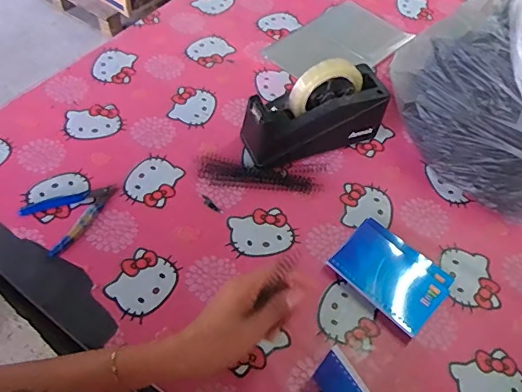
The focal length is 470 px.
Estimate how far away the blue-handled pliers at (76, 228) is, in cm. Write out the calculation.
Opposite edges: (18, 214), (116, 188)
Real size parallel to the image plane ≈ 13.3 cm
Size in pixels = √((116 - 18)² + (214 - 188)²) = 101 px
Distance from the camera = focal length × real size / size in pixels = 470 × 13.3 / 101 = 61.9 cm
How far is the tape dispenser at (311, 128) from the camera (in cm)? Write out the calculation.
Opposite edges: (240, 138), (389, 94)
Real size parallel to the image plane ≈ 22.3 cm
Size in pixels = √((389 - 240)² + (138 - 94)²) = 155 px
Distance from the camera = focal length × real size / size in pixels = 470 × 22.3 / 155 = 67.6 cm
